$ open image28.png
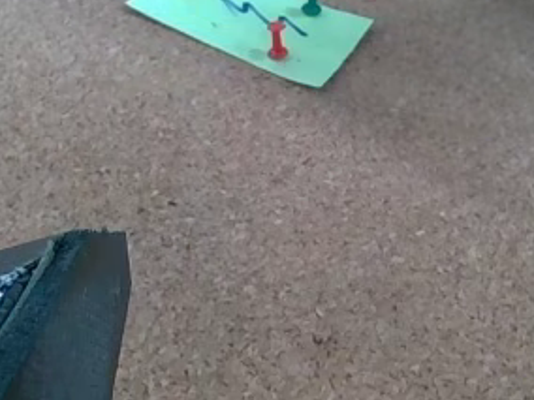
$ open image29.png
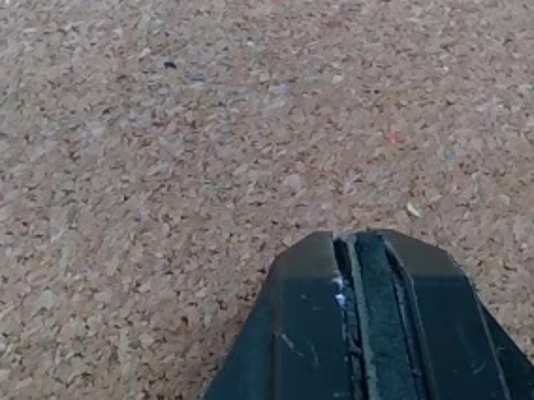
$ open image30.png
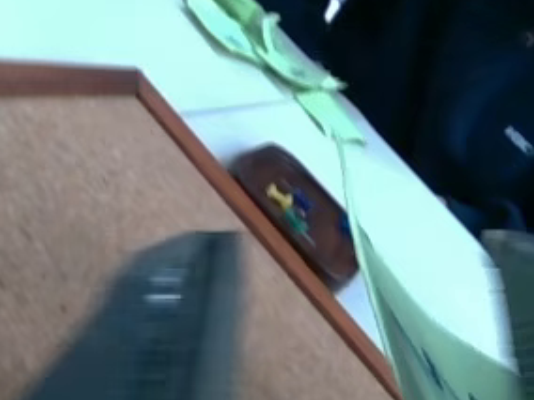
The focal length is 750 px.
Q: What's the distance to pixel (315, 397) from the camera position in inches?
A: 11.1
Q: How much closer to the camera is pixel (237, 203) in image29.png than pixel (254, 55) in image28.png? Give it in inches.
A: 5.9
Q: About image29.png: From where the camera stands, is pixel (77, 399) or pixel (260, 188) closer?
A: pixel (77, 399)
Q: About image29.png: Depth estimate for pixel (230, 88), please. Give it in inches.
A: 5.3
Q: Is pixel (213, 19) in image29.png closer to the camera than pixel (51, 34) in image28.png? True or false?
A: True
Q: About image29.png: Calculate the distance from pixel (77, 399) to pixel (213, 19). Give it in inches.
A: 3.2
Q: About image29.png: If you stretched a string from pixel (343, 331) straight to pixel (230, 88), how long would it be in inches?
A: 2.8
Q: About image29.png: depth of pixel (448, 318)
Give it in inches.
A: 2.9
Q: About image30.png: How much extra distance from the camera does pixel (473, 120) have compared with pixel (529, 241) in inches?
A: 25.2
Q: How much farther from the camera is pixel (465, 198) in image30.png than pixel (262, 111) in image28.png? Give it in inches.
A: 20.7
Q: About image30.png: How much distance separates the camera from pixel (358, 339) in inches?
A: 13.3
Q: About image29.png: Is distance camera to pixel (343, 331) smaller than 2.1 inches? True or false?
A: False
